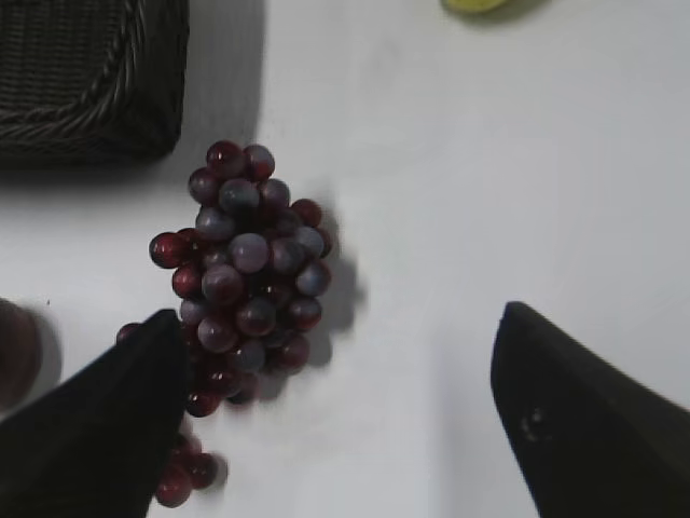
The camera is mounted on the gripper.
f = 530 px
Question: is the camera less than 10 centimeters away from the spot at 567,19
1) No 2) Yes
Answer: 1) No

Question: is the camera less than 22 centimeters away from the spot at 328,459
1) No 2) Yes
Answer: 1) No

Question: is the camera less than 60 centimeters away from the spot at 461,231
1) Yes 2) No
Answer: 1) Yes

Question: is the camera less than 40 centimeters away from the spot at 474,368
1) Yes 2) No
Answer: 1) Yes

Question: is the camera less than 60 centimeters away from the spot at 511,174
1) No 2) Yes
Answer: 2) Yes

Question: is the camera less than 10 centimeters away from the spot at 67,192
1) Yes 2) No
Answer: 2) No

